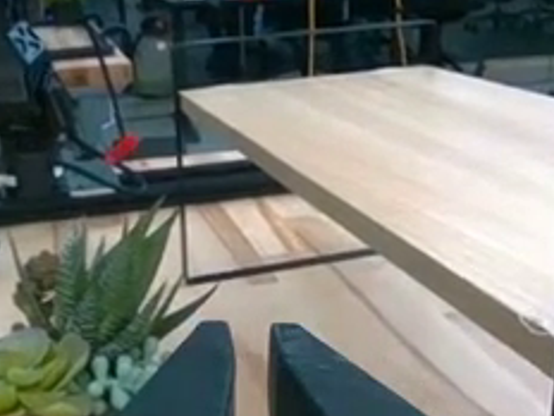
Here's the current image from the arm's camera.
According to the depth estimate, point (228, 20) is three hundred fifty-five centimetres from the camera.
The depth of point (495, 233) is twenty-seven centimetres.
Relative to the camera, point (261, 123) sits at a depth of forty-four centimetres.
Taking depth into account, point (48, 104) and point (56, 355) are forty-two centimetres apart.
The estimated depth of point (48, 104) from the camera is seventy-one centimetres.
